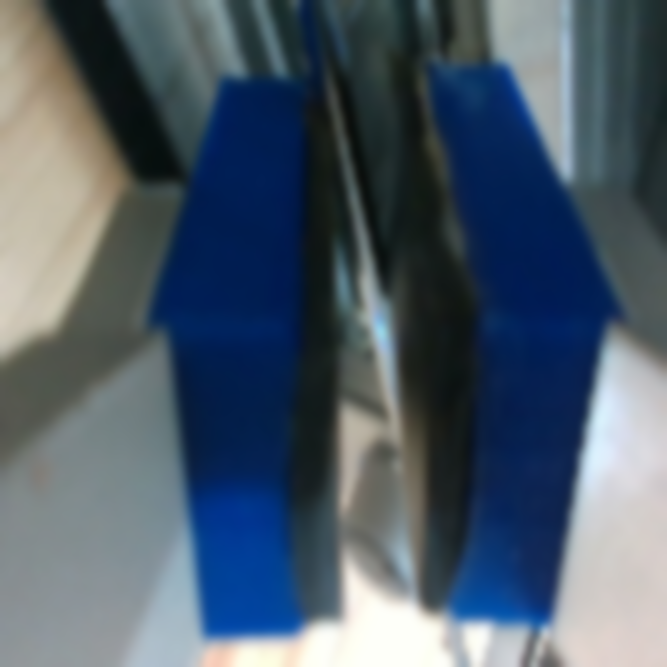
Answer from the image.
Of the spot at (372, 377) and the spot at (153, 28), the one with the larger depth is the spot at (372, 377).
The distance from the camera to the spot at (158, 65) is 14.6 cm.
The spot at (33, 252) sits 14.6 cm from the camera.
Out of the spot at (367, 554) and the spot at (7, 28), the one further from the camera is the spot at (367, 554).
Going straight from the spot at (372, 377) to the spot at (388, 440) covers 1.6 cm.
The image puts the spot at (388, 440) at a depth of 19.8 cm.
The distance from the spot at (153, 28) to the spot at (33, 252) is 4.6 cm.
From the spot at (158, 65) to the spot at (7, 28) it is 3.0 cm.
